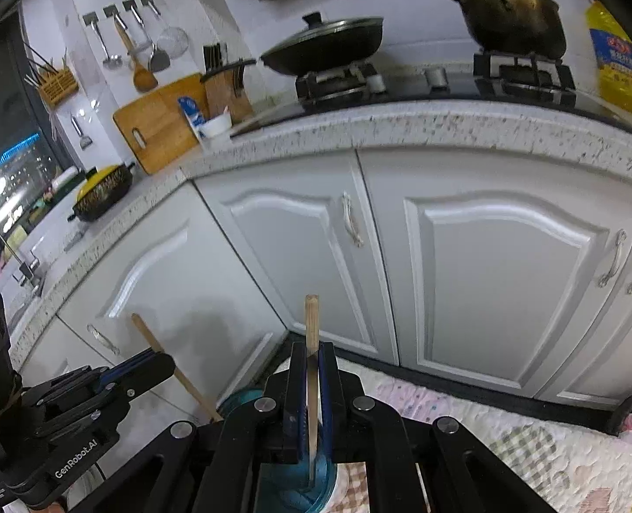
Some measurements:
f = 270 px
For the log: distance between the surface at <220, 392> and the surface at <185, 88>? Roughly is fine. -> 109cm
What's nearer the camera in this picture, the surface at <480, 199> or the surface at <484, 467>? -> The surface at <484, 467>
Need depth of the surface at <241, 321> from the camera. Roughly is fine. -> 82cm
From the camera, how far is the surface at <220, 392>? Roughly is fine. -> 76cm
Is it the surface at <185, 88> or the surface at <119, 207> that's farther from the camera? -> The surface at <185, 88>
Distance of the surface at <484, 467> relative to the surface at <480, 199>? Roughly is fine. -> 35cm
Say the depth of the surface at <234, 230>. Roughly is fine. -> 69cm
